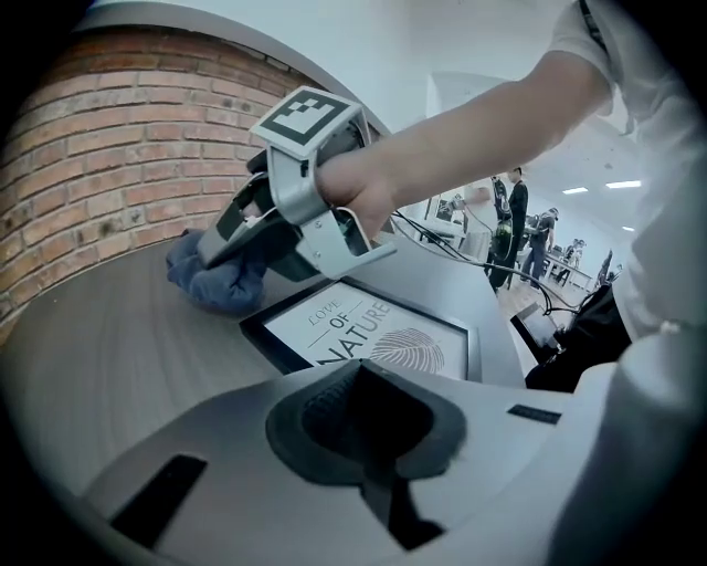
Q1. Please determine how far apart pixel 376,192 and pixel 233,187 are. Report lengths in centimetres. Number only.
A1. 63.4

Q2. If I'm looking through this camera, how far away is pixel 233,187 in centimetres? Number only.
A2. 47.2

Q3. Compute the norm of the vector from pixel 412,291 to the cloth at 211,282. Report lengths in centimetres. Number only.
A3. 26.0

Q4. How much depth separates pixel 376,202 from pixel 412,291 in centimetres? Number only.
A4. 13.4

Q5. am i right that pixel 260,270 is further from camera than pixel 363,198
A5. yes

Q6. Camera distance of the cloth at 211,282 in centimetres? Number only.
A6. 12.9

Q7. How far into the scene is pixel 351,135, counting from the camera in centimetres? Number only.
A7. 11.1

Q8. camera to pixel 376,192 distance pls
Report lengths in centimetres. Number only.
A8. 12.0

